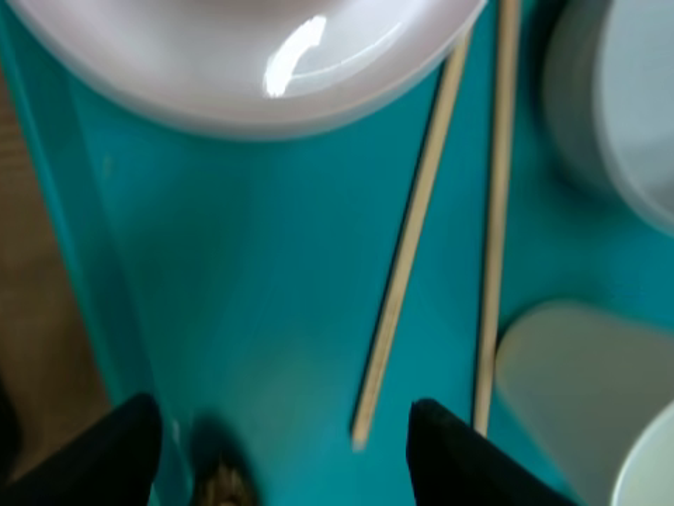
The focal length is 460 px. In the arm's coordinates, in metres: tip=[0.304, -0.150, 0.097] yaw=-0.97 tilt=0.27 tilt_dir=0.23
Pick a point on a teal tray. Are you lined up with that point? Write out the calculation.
Teal tray: pixel (226, 238)
Where the gripper would land: (259, 284)
Error right in the image: about -0.014 m
Error up in the image: about 0.020 m
Image right, in the arm's axes = (cos(yaw), sin(yaw)) = (cos(-0.97), sin(-0.97)) = (0.565, -0.825)
Image up, in the arm's axes = (-sin(yaw), cos(yaw)) = (0.825, 0.565)
Move = error right * image right + error up * image up = -0.014 * (0.565, -0.825) + 0.020 * (0.825, 0.565) = (0.009, 0.023) m
New position = tip + move = (0.304, -0.150) + (0.009, 0.023) = (0.313, -0.127) m
Length of the move = sqrt(0.009^2 + 0.023^2) = 0.025 m
Lined up (within 0.02 m)? 0.025 >= 0.02, so no
